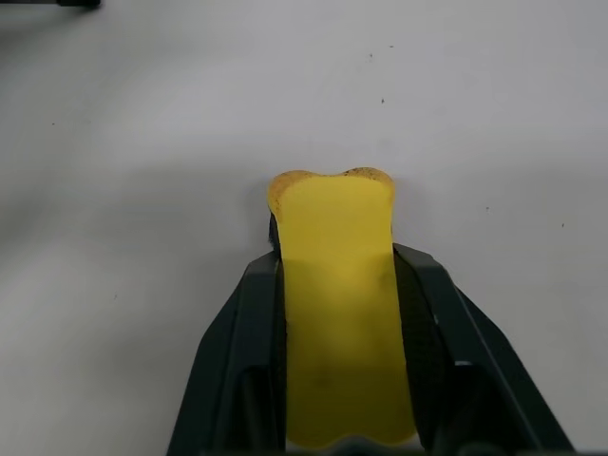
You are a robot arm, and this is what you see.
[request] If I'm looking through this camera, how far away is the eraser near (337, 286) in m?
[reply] It's 0.084 m away.
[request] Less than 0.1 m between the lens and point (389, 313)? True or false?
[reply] true
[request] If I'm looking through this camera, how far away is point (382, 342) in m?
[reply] I'd estimate 0.082 m.
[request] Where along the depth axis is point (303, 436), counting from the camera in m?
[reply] Around 0.075 m.
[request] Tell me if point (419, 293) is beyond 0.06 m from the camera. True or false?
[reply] true
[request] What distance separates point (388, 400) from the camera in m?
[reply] Point (388, 400) sits about 0.079 m away.
